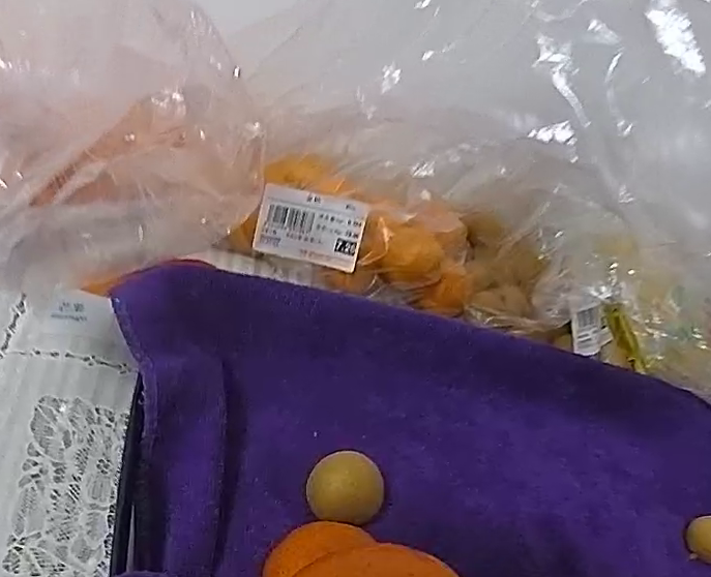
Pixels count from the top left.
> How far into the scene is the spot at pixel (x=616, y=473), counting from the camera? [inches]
Roughly 11.7 inches
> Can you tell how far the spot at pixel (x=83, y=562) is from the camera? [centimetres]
Roughly 18.0 centimetres
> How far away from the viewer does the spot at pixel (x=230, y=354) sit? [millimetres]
Roughly 259 millimetres
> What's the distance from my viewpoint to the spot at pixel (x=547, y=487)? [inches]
Roughly 10.8 inches
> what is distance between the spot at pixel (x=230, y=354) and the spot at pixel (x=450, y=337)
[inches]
Roughly 3.9 inches
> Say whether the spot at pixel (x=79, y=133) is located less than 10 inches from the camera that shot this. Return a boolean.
True
